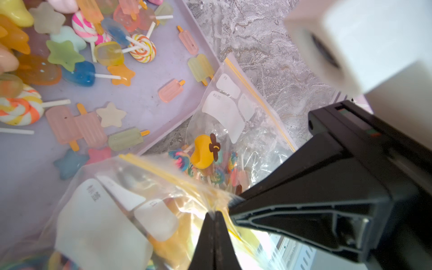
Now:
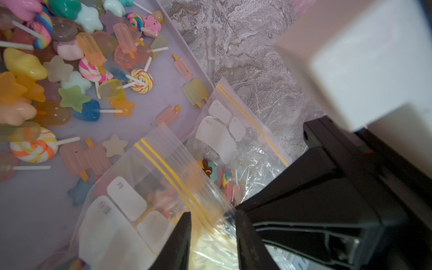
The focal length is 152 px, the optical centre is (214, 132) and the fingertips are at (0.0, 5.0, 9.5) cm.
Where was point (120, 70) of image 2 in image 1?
[120, 28]
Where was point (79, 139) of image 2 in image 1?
[69, 103]
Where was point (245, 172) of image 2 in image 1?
[251, 158]
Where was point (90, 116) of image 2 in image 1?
[84, 79]
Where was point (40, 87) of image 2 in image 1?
[24, 34]
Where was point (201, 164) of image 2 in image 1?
[209, 138]
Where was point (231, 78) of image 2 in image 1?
[237, 59]
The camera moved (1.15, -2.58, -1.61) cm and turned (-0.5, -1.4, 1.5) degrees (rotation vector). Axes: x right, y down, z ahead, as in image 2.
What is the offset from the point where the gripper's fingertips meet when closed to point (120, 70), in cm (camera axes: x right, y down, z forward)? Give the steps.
Match in image 1: (120, 28)
Lens distortion: small
Without the rotation = (120, 28) rotated by (0.5, 1.4, -1.5) degrees = (122, 30)
Shift in y = 30 - 70 = -40 px
Pixels from centre = 30 - 132 = -102 px
Depth = (focal length · move down - pixels from centre · move ahead) / shift = (152 · (-2.58) - (-102) · (-1.61)) / (-40) = (-392.16 - 164.22) / (-40) = -556.38 / (-40) = 13.9 cm
Right of the camera ≈ -8.6 cm
Down from the camera ≈ -5.4 cm
From the fingertips = (right, down, depth) - fingertips = (-8.6, -5.4, 13.9) - (0.0, 5.0, 9.5) = (-8.6, -10.4, 4.4) cm
Is that point where the fingertips would close? no
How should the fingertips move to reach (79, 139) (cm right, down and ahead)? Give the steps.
Match in image 1: (69, 103)
Lens distortion: small
Without the rotation = (69, 103) rotated by (0.5, 1.4, -1.5) degrees = (75, 106)
Shift in y = 106 - 139 = -33 px
Pixels from centre = 106 - 132 = -26 px
Depth = (focal length · move down - pixels from centre · move ahead) / shift = (152 · (-2.58) - (-26) · (-1.61)) / (-33) = (-392.16 - 41.86) / (-33) = -434.02 / (-33) = 13.2 cm
Right of the camera = (x - centre x) · depth / focal length = (79 - 214) · 13.2 / 152 = -11.7 cm
Down from the camera = (y - centre y) · depth / focal length = (139 - 132) · 13.2 / 152 = 0.6 cm
From the fingertips = (right, down, depth) - fingertips = (-11.7, 0.6, 13.2) - (0.0, 5.0, 9.5) = (-11.7, -4.4, 3.7) cm
Is that point where the fingertips would close? no
